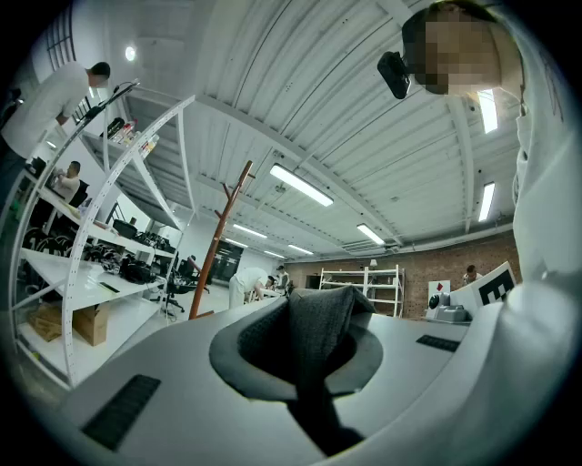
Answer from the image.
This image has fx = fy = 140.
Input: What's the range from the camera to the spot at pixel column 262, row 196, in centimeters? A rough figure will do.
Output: The depth is 321cm.
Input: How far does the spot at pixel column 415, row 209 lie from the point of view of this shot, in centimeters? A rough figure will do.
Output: Around 235cm.
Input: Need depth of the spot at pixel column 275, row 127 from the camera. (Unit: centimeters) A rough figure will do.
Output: Somewhere near 161cm.
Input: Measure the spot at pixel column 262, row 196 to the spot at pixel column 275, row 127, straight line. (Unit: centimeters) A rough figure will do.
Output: About 176cm, straight-line.
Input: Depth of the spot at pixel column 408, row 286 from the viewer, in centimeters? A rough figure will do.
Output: That's 313cm.
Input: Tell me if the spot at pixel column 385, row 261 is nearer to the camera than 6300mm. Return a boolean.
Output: true
